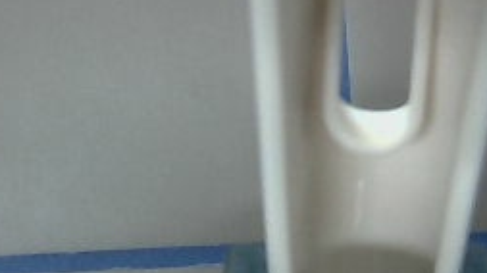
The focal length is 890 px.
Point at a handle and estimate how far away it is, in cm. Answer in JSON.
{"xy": [368, 187], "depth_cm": 13.8}
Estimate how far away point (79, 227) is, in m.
0.404
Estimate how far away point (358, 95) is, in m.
0.404
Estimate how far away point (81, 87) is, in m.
0.407
